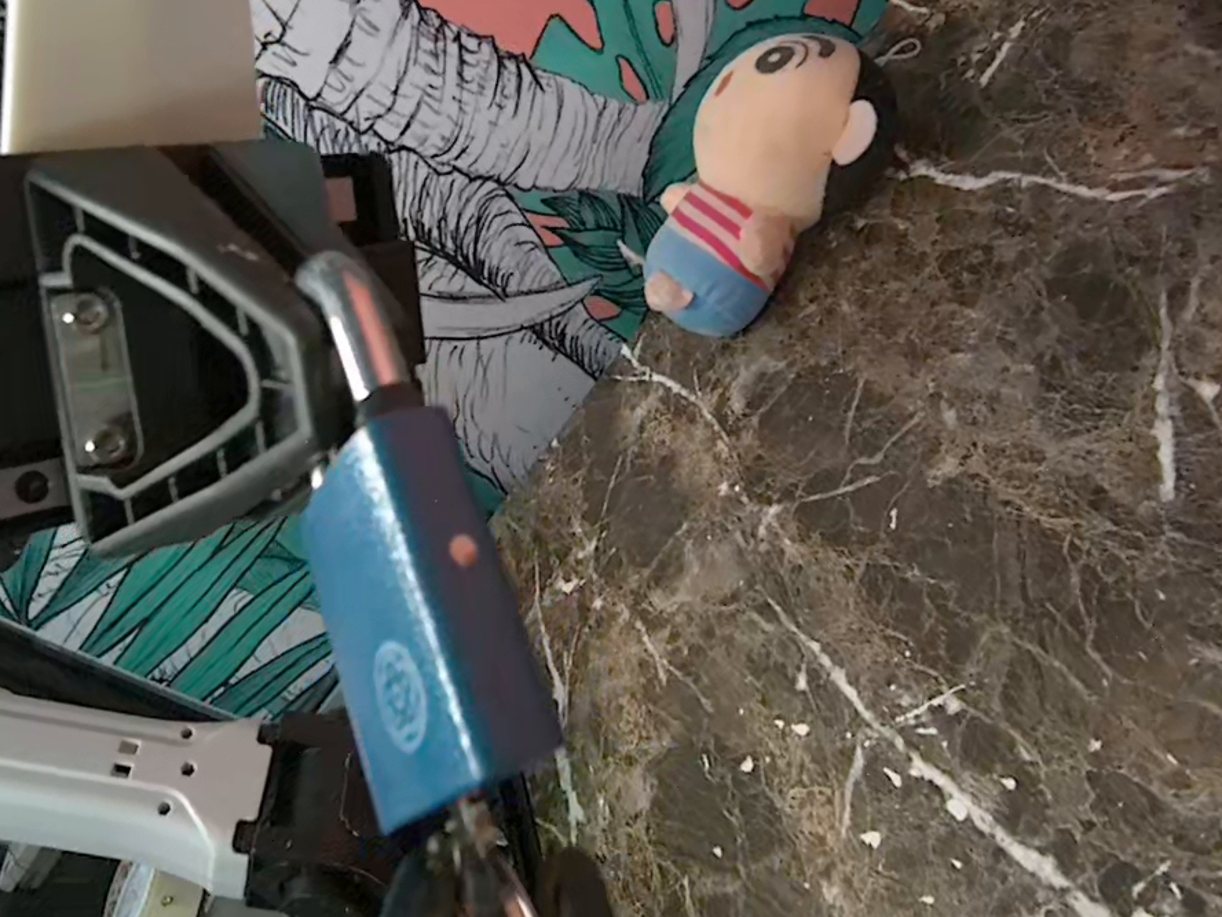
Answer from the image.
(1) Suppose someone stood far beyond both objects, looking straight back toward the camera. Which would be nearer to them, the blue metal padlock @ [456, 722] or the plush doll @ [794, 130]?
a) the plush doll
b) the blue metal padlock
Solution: a)
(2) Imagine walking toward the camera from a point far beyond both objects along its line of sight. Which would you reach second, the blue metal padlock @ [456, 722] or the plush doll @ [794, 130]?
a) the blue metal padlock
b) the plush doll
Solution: a)
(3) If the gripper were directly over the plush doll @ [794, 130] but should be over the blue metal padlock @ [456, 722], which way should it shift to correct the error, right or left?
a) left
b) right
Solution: a)
